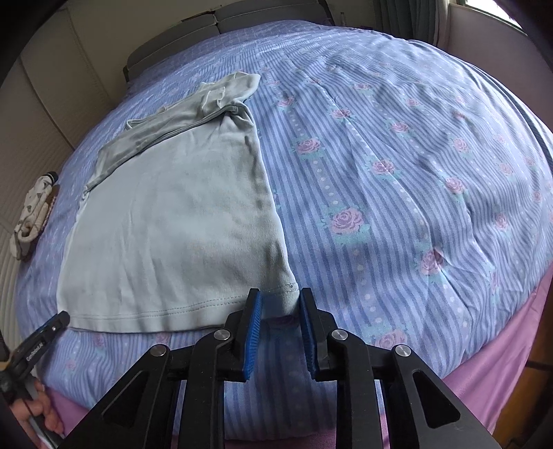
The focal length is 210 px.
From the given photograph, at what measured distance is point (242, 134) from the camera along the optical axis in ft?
0.650

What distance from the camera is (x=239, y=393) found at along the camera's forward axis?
0.302 ft

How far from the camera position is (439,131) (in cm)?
15.6

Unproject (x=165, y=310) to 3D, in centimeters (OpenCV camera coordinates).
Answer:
(-8.6, 5.5, 13.7)

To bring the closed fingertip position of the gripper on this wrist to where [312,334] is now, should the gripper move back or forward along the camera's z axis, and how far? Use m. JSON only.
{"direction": "back", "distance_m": 0.052}

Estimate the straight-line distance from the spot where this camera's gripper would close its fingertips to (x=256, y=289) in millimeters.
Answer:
24

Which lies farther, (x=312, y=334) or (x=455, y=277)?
(x=455, y=277)

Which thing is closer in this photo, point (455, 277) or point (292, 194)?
point (455, 277)

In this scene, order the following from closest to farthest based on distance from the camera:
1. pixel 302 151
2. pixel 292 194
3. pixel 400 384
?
pixel 400 384
pixel 292 194
pixel 302 151

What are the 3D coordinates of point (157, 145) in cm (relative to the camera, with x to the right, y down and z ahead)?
(-16.4, -12.3, 23.3)

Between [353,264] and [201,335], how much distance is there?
0.355 ft

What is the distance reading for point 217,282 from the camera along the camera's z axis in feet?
0.434

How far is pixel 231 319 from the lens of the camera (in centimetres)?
8.9

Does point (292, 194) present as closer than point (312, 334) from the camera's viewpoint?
No

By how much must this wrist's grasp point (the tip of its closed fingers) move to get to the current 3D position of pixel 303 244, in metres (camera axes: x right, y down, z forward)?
(0.014, -0.033, 0.003)

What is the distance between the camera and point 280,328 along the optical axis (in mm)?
113

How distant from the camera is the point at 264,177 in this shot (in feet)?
0.552

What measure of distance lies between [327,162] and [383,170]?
0.155 feet

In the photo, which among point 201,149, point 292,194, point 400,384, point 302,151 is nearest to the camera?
point 400,384

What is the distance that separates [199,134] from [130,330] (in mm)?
219

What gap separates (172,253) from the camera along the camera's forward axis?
153 millimetres

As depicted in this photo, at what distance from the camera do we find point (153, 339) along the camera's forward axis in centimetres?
13.2

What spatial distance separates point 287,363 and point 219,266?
7.5cm

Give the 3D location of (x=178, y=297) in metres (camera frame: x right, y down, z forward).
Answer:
(-0.073, 0.044, 0.138)

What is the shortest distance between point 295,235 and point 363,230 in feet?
0.143

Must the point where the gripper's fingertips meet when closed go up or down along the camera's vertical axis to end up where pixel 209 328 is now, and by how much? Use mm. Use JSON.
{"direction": "down", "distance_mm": 23}

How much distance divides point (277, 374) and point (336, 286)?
6.1 cm
